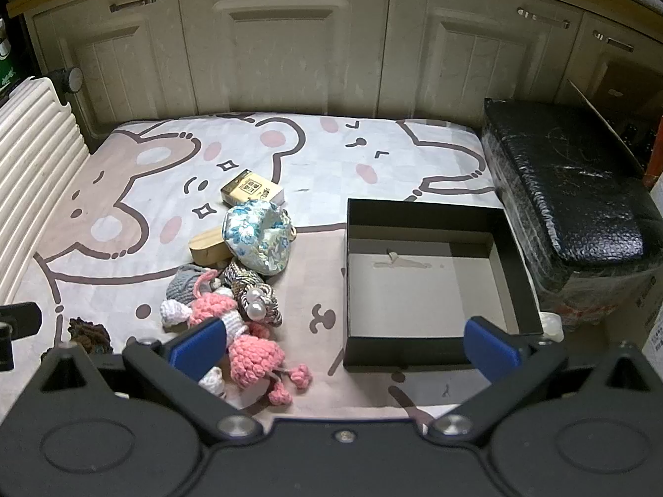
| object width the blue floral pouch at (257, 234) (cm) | 9.0 |
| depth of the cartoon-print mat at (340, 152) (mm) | 598 |
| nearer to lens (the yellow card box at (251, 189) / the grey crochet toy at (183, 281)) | grey crochet toy |
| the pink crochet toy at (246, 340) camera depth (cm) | 33.3 |
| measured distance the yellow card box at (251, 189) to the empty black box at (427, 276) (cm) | 26.1 |
